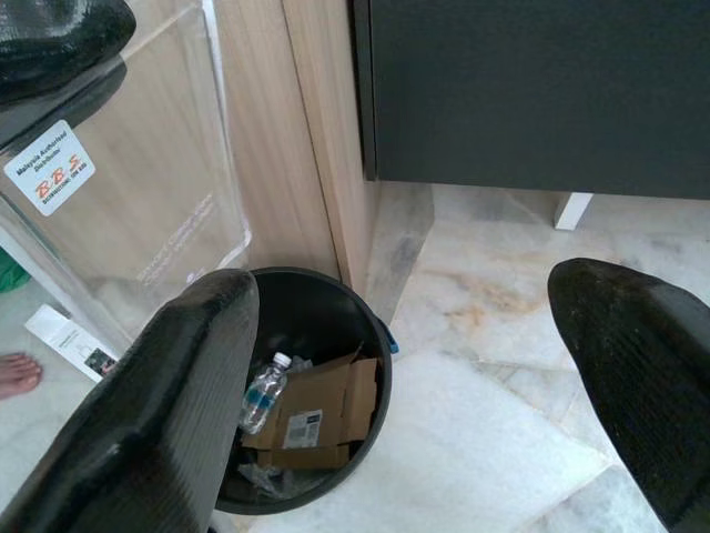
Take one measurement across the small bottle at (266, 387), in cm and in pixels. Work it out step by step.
True size ~ 13.3 cm
Endpoints: (242, 430), (285, 354)
Size in pixels = sqrt((285 - 242)**2 + (430 - 354)**2) = 87 px
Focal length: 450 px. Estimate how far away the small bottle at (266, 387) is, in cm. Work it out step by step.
Depth = focal length * true size / size in pixels = 450 * 13.3 / 87 = 68.8 cm
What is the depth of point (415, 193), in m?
0.98
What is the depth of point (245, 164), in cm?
52.0
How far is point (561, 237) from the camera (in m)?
0.90
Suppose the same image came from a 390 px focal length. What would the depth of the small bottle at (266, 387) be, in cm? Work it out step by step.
Depth = focal length * true size / size in pixels = 390 * 13.3 / 87 = 59.6 cm
